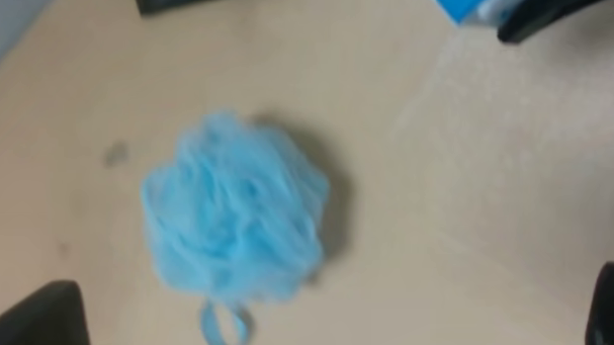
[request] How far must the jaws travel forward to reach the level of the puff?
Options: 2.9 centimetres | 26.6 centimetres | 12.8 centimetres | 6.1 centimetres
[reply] 26.6 centimetres
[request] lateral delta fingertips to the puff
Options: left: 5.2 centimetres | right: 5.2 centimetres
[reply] left: 5.2 centimetres
